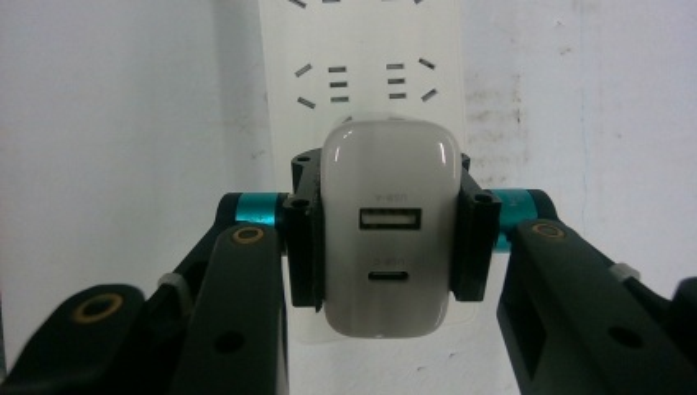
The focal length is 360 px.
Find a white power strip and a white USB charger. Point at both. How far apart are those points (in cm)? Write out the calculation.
White power strip: at (362, 50), depth ≈ 15.3 cm
White USB charger: at (387, 165), depth ≈ 8.8 cm
Offset in the image plane ≈ 5.5 cm
Depth offset = 15.3 − 8.8 = 6.5 cm
Straight-line distance = √(offset in the image plane² + depth offset²) = √(5.5² + 6.5²) = 8.5 cm
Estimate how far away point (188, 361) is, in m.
0.05
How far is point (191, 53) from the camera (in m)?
0.17
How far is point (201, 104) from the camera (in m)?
0.18
